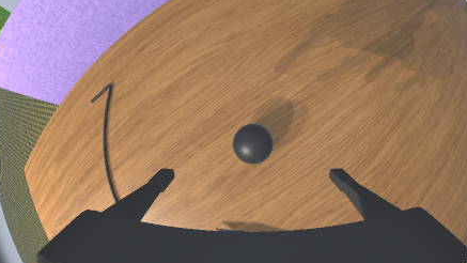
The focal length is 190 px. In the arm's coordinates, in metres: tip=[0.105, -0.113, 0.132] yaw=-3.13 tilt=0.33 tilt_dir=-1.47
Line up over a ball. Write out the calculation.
Ball: pixel (252, 143)
Spot straight below the gripper: (253, 165)
Gap right in the image ≈ -0.001 m
Gap up in the image ≈ 0.024 m
Image right, in the arm's axes = (cos(yaw), sin(yaw)) = (cos(-3.13), sin(-3.13)) = (-1.000, -0.012)
Image up, in the arm's axes = (-sin(yaw), cos(yaw)) = (0.012, -1.000)
Move = gap right × image right + gap up × image up = -0.001 × (-1.000, -0.012) + 0.024 × (0.012, -1.000) = (0.001, -0.024) m
Target = tip + move = (0.105, -0.113) + (0.001, -0.024) = (0.106, -0.137) m
Distance to move = √(0.001² + (-0.024)²) = 0.024 m
Lined up already (within 0.02 m)? 0.024 ≥ 0.02, so no
